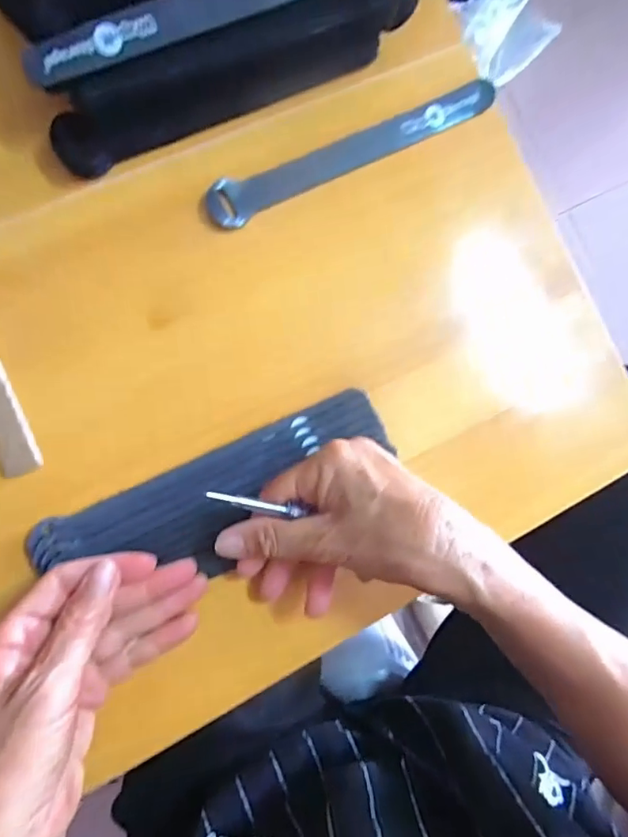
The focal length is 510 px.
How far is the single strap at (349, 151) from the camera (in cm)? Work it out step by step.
Endpoints: (205, 216), (490, 82)
Physical size ≈ 19.5 cm
Apparent size = √((490 - 205)² + (216 - 82)²) = 315 px
Distance from the camera = focal length · physical size / apparent size = 510 · 19.5 / 315 = 31.6 cm
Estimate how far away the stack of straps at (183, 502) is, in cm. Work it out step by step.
Endpoints: (39, 574), (384, 426)
Physical size ≈ 21.4 cm
Apparent size = √((384 - 39)² + (574 - 426)²) = 375 px
Distance from the camera = focal length · physical size / apparent size = 510 · 21.4 / 375 = 29.1 cm
